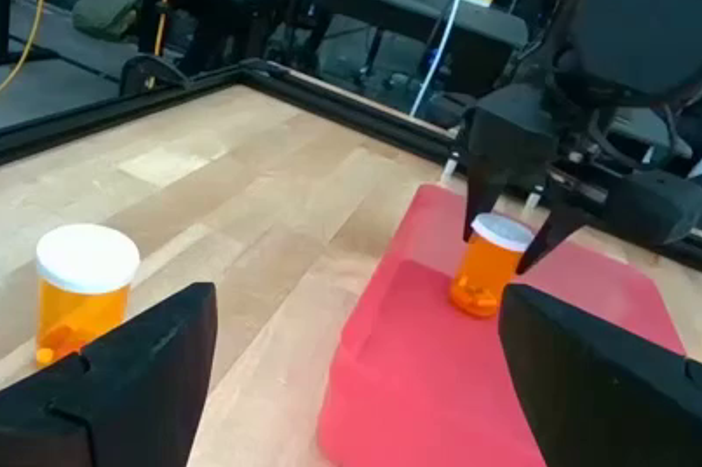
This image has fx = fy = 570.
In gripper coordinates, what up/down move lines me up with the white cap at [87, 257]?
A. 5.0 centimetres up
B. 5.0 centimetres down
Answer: B
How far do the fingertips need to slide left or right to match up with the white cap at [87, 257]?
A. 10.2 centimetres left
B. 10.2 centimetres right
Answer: A
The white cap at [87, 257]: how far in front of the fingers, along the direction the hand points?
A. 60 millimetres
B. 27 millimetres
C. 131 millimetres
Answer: C
